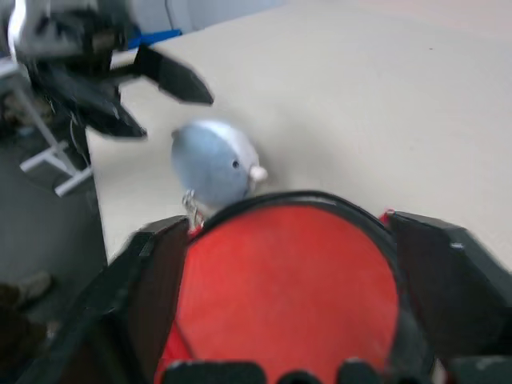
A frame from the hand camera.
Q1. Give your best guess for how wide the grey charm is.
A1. roughly 6.6cm

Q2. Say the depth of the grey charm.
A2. roughly 24.7cm

